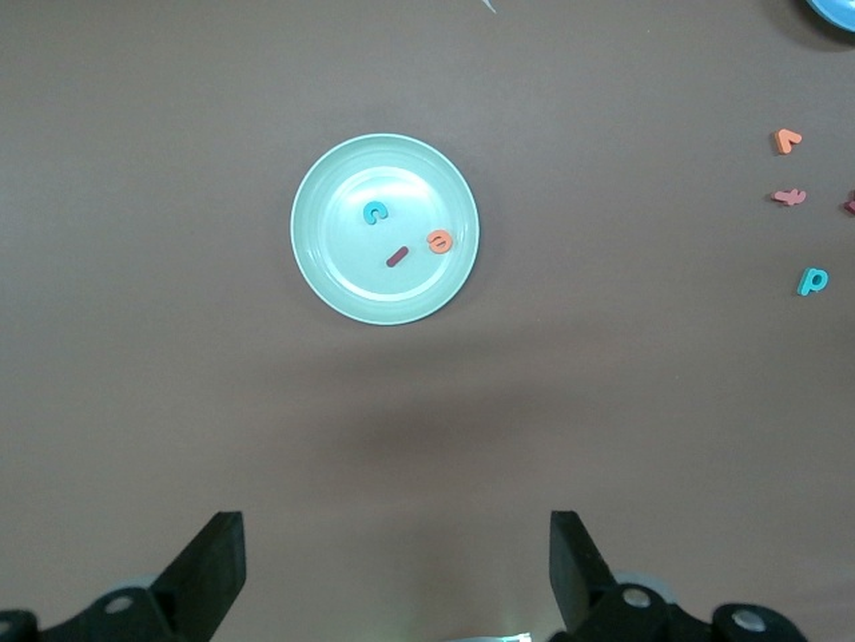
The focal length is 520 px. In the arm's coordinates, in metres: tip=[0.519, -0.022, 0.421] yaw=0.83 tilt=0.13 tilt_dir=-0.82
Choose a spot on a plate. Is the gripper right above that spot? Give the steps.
Plate: at (378, 194)
Going straight down, the gripper lands at: (425, 301)
Error right in the image ≈ -0.049 m
Error up in the image ≈ 0.114 m
Image right, in the arm's axes = (cos(yaw), sin(yaw)) = (cos(0.83), sin(0.83)) = (0.675, 0.738)
Image up, in the arm's axes = (-sin(yaw), cos(yaw)) = (-0.738, 0.675)
Move = error right × image right + error up × image up = -0.049 × (0.675, 0.738) + 0.114 × (-0.738, 0.675) = (-0.117, 0.041) m
Goal = tip + move = (0.519, -0.022) + (-0.117, 0.041) = (0.402, 0.019) m
Length of the move = √((-0.117)² + 0.041²) = 0.124 m
Lined up (within 0.02 m)? 0.124 ≥ 0.02, so no
